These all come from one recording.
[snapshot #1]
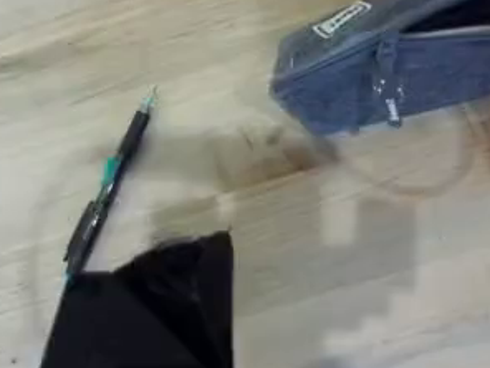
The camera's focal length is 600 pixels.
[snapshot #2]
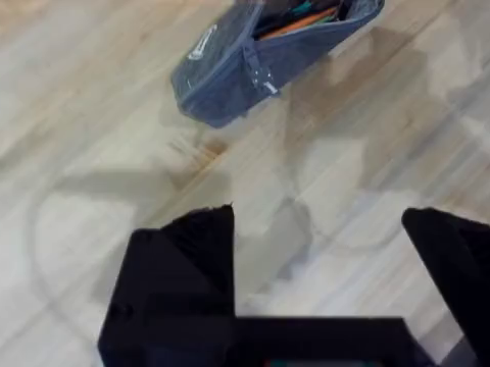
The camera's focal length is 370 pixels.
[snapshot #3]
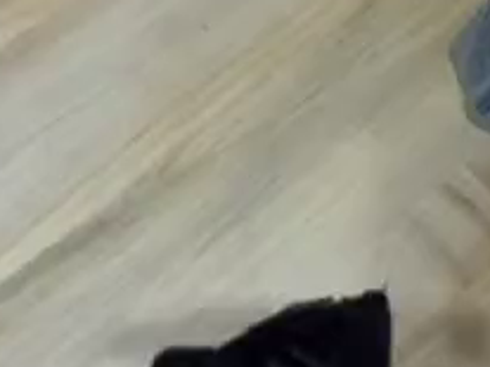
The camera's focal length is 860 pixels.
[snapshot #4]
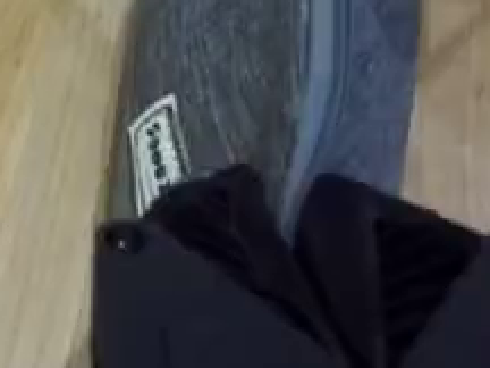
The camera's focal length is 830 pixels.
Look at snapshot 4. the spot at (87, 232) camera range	10.4in
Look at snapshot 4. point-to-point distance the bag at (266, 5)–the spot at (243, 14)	0.3in
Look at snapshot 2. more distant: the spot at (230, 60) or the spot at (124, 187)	The spot at (124, 187)
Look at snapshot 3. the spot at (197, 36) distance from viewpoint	17.2in
